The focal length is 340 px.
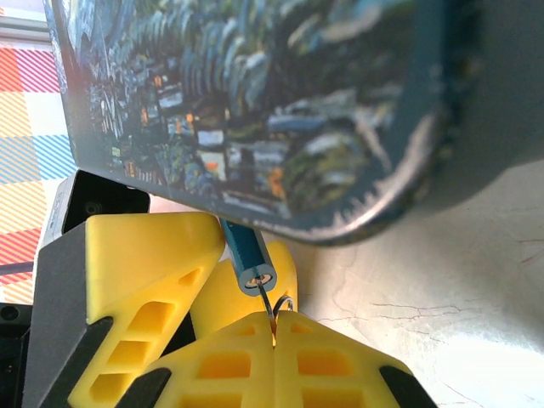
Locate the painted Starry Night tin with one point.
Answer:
(256, 103)

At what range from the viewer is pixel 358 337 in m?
0.13

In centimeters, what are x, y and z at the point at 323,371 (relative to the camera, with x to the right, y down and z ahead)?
(1.2, 3.6, 7.2)

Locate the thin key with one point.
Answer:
(269, 307)

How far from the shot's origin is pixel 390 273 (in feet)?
0.37

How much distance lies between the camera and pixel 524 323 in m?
0.08

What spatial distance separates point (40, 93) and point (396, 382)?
31.38 inches

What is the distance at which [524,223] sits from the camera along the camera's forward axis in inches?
3.08

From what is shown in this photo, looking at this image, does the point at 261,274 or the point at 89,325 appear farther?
the point at 261,274

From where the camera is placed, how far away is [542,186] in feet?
0.24

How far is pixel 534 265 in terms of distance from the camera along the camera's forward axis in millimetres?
78

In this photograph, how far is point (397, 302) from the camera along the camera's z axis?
0.366 ft

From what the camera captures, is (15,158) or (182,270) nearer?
(182,270)

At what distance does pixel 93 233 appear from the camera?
0.09m

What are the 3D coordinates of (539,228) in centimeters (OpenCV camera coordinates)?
(6.3, 0.5, 7.6)

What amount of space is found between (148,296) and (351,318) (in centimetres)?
8.1

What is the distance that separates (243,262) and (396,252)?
0.05 m

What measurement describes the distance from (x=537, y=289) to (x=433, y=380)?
4.6cm

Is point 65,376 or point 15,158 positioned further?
point 15,158
